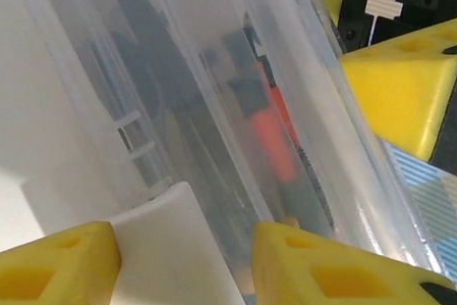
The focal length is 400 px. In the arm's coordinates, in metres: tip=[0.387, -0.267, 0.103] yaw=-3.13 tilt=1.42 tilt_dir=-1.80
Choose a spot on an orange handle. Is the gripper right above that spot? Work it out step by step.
Orange handle: pixel (271, 138)
Going straight down, the gripper lands at: (181, 244)
Offset right in the image ≈ 0.008 m
Offset up in the image ≈ 0.027 m
Image right, in the arm's axes = (cos(yaw), sin(yaw)) = (cos(-3.13), sin(-3.13)) = (-1.000, -0.012)
Image up, in the arm's axes = (-sin(yaw), cos(yaw)) = (0.012, -1.000)
Move = offset right × image right + offset up × image up = 0.008 × (-1.000, -0.012) + 0.027 × (0.012, -1.000) = (-0.008, -0.027) m
Goal = tip + move = (0.387, -0.267) + (-0.008, -0.027) = (0.379, -0.294) m
Length of the move = √((-0.008)² + (-0.027)²) = 0.028 m
Lined up (within 0.02 m)? 0.028 ≥ 0.02, so no
